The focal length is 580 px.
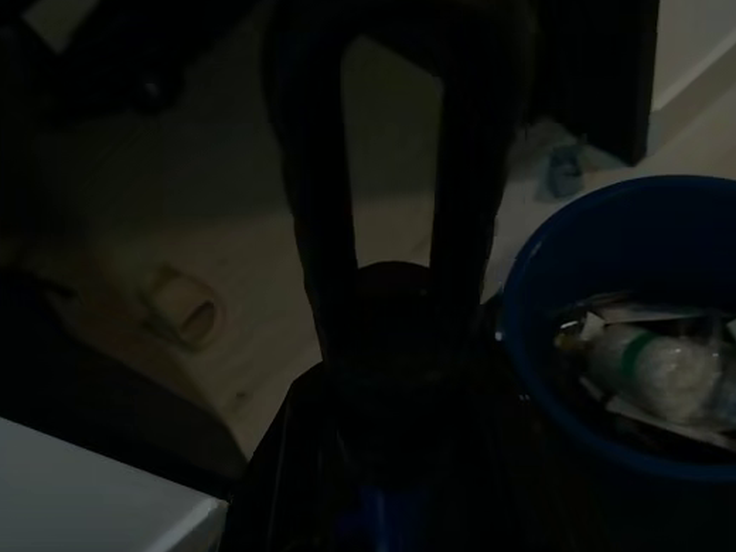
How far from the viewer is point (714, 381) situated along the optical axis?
1.635 feet

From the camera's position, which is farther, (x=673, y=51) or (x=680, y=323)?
(x=673, y=51)

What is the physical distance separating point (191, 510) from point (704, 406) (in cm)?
58.8

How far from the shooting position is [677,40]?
73.8 centimetres

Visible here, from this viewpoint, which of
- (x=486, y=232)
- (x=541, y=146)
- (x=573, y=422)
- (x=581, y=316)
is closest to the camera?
(x=486, y=232)

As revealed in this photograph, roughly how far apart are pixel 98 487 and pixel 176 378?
0.354 metres

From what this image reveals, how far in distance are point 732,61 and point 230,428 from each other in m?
0.899

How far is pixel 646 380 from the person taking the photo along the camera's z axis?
500 mm

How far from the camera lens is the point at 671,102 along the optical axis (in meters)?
0.803

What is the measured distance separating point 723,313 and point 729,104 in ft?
1.430

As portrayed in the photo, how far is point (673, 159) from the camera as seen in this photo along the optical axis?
2.741ft

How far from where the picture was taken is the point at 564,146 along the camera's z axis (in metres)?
0.900

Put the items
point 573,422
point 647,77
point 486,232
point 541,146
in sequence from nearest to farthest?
point 486,232, point 573,422, point 647,77, point 541,146

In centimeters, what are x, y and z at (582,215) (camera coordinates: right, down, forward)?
(20.7, -5.8, 56.4)

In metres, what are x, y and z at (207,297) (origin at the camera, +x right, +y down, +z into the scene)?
(-0.276, 0.037, 0.978)

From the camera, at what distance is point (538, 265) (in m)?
0.563

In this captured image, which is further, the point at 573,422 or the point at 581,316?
the point at 581,316

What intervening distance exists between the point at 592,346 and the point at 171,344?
70.7cm

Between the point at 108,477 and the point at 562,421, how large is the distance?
46.3cm

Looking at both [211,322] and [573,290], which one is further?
[211,322]

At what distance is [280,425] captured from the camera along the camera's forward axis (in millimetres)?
81

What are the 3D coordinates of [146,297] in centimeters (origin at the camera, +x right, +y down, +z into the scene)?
(-41.4, 4.1, 105.8)

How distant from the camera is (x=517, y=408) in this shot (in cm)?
8.0
